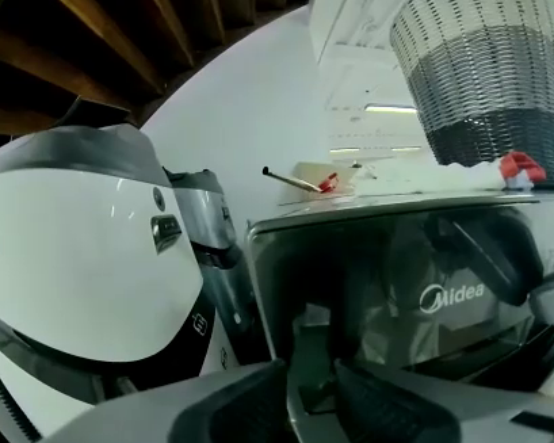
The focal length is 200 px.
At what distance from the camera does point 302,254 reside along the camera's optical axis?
0.310ft

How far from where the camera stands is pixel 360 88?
2815 millimetres

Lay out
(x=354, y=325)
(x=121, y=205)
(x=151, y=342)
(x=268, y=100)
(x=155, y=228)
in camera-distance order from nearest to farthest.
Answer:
(x=354, y=325)
(x=151, y=342)
(x=121, y=205)
(x=155, y=228)
(x=268, y=100)

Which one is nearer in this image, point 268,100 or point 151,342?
point 151,342

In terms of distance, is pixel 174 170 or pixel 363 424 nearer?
pixel 363 424

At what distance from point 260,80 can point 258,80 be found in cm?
1.9

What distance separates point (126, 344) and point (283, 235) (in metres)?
0.301

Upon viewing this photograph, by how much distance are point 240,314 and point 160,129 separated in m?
1.381

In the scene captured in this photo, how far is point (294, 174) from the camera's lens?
4.957 ft

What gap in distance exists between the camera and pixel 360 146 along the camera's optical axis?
13.546 feet

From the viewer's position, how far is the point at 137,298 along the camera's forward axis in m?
0.272

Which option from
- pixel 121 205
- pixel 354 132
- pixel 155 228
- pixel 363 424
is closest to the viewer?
pixel 363 424

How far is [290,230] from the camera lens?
9.7 cm

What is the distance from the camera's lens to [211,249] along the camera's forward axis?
95.1 cm

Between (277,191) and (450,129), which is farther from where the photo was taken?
(277,191)

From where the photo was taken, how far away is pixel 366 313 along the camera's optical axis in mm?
88

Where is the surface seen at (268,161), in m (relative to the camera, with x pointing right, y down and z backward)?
(-0.063, -0.431, -1.487)

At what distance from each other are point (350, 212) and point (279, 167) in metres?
1.452

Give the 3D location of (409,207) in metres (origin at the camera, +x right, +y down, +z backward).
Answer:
(0.068, -0.009, -0.093)

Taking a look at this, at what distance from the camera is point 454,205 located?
0.288 ft

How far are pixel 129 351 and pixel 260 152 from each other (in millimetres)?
1419

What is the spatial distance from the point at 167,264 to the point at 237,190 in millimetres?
1150

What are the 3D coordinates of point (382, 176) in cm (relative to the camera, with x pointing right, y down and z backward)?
(18.8, -8.7, -34.1)
